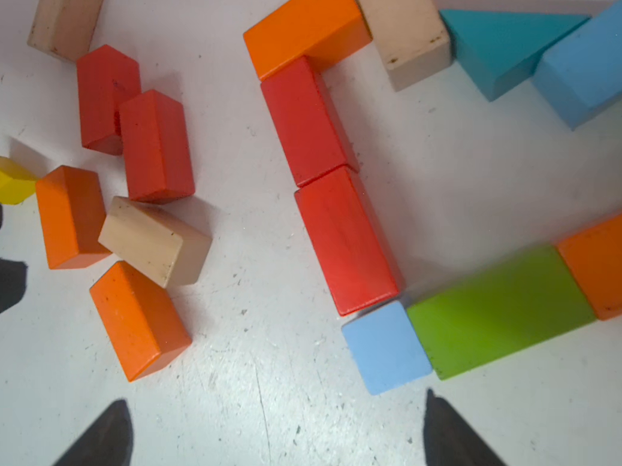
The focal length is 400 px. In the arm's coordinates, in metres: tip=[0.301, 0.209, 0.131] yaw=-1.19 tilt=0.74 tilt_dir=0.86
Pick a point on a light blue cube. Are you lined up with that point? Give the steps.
Light blue cube: pixel (383, 347)
Where the gripper would land if lowered straight down: (366, 351)
Gap right in the image: about 0.007 m
Gap up in the image: about 0.002 m
Image right, in the arm's axes = (cos(yaw), sin(yaw)) = (cos(-1.19), sin(-1.19)) = (0.372, -0.928)
Image up, in the arm's axes = (-sin(yaw), cos(yaw)) = (0.928, 0.372)
Move = gap right * image right + gap up * image up = 0.007 * (0.372, -0.928) + 0.002 * (0.928, 0.372) = (0.004, -0.006) m
Target = tip + move = (0.301, 0.209) + (0.004, -0.006) = (0.305, 0.203) m
Length of the move = sqrt(0.004^2 + (-0.006)^2) = 0.007 m
Lined up (within 0.02 m)? 0.007 < 0.02, so yes
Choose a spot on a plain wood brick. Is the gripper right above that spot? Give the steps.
Plain wood brick: pixel (401, 19)
Where the gripper would land if lowered straight down: (366, 351)
Gap right in the image: about 0.022 m
Gap up in the image: about 0.140 m
Image right, in the arm's axes = (cos(yaw), sin(yaw)) = (cos(-1.19), sin(-1.19)) = (0.372, -0.928)
Image up, in the arm's axes = (-sin(yaw), cos(yaw)) = (0.928, 0.372)
Move = gap right * image right + gap up * image up = 0.022 * (0.372, -0.928) + 0.140 * (0.928, 0.372) = (0.138, 0.032) m
Target = tip + move = (0.301, 0.209) + (0.138, 0.032) = (0.439, 0.241) m
Length of the move = sqrt(0.138^2 + 0.032^2) = 0.142 m
Lined up (within 0.02 m)? 0.142 >= 0.02, so no
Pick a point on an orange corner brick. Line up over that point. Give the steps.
Orange corner brick: pixel (307, 21)
Where the gripper would land if lowered straight down: (366, 351)
Gap right in the image: about -0.025 m
Gap up in the image: about 0.150 m
Image right, in the arm's axes = (cos(yaw), sin(yaw)) = (cos(-1.19), sin(-1.19)) = (0.372, -0.928)
Image up, in the arm's axes = (-sin(yaw), cos(yaw)) = (0.928, 0.372)
Move = gap right * image right + gap up * image up = -0.025 * (0.372, -0.928) + 0.150 * (0.928, 0.372) = (0.130, 0.079) m
Target = tip + move = (0.301, 0.209) + (0.130, 0.079) = (0.431, 0.288) m
Length of the move = sqrt(0.130^2 + 0.079^2) = 0.152 m
Lined up before moving (within 0.02 m)? 0.152 >= 0.02, so no
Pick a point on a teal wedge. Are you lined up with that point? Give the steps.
Teal wedge: pixel (503, 45)
Where the gripper would land if lowered straight down: (366, 351)
Gap right in the image: about 0.062 m
Gap up in the image: about 0.120 m
Image right, in the arm's axes = (cos(yaw), sin(yaw)) = (cos(-1.19), sin(-1.19)) = (0.372, -0.928)
Image up, in the arm's axes = (-sin(yaw), cos(yaw)) = (0.928, 0.372)
Move = gap right * image right + gap up * image up = 0.062 * (0.372, -0.928) + 0.120 * (0.928, 0.372) = (0.134, -0.013) m
Target = tip + move = (0.301, 0.209) + (0.134, -0.013) = (0.435, 0.196) m
Length of the move = sqrt(0.134^2 + (-0.013)^2) = 0.135 m
Lined up (within 0.02 m)? 0.135 >= 0.02, so no
